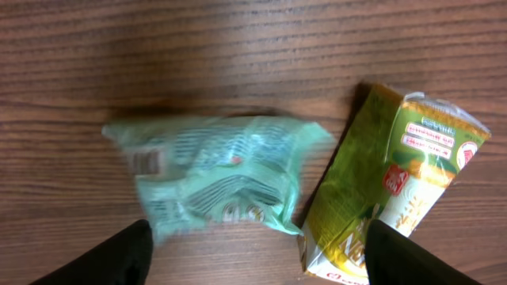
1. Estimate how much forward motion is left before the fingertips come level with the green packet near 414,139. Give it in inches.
About 1.7in
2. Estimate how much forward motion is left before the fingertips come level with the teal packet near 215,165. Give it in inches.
About 1.8in
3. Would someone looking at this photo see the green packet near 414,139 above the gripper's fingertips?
Yes
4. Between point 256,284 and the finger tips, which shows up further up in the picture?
The finger tips
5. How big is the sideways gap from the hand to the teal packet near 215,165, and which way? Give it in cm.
Left 2.0cm
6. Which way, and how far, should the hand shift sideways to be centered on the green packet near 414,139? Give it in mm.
Right 79mm
